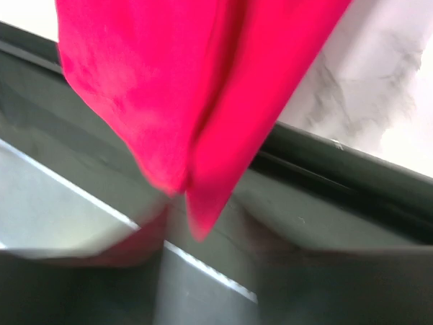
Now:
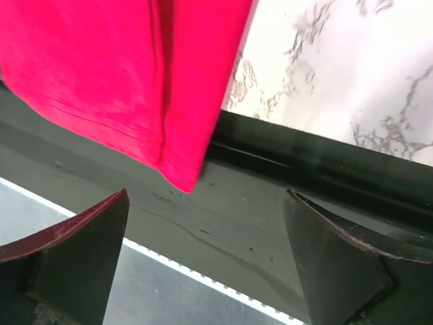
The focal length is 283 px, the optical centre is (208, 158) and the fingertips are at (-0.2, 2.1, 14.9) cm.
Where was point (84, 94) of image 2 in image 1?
[136, 101]
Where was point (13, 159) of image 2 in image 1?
[56, 149]
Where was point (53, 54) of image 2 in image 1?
[116, 54]
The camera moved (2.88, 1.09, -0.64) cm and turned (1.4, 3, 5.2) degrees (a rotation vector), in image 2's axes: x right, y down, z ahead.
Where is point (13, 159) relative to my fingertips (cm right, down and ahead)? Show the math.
Match in image 1: (56, 149)
Lens distortion: small, but the shift is too small to rely on once the turn is undone
Depth by eye ≈ 28.1 cm
Right of the camera ≈ -19.7 cm
Down from the camera ≈ 0.1 cm
Offset = (right, down, depth) - fingertips = (-19.7, 0.1, 28.1) - (-0.2, 2.1, 14.9) = (-19.5, -2.0, 13.2) cm
Between the fingers? no
